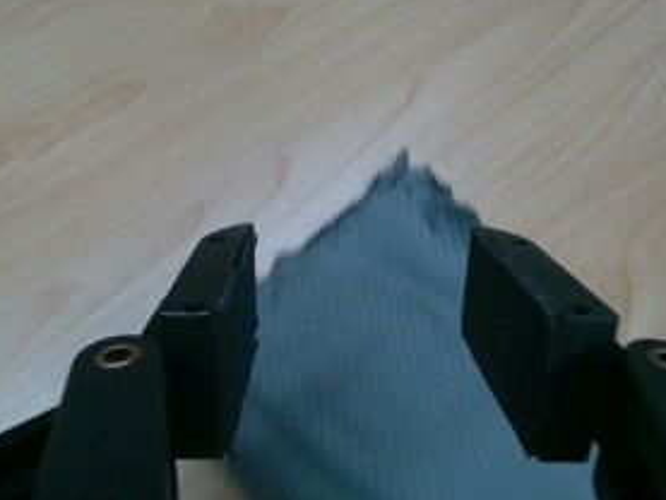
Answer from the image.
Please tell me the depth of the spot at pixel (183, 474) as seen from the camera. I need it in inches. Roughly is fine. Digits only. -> 5
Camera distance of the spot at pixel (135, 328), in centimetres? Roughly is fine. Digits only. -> 15
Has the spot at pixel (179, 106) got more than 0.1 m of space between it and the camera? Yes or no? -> Yes.
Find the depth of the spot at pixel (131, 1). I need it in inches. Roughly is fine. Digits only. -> 8
